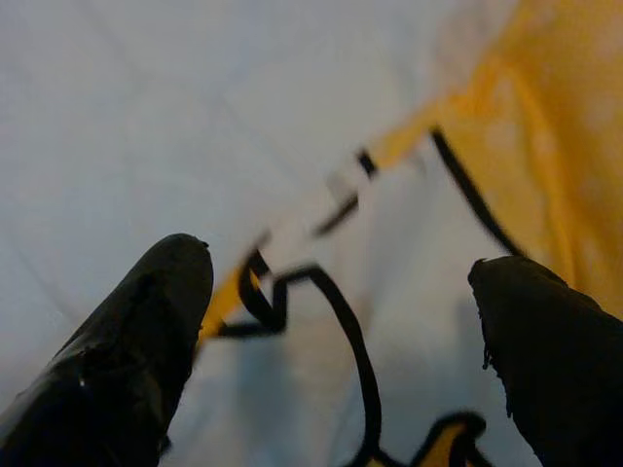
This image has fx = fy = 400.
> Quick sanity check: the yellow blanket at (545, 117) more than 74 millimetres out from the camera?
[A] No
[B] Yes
B
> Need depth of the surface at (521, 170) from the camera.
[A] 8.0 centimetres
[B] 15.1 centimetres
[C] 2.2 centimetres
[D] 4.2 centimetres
B
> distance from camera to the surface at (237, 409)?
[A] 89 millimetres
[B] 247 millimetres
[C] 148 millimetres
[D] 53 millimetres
C
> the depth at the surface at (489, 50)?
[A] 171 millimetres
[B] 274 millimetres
A
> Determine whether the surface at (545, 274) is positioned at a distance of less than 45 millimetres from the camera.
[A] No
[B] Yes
A
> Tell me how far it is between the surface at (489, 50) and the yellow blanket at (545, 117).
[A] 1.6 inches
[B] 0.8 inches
A
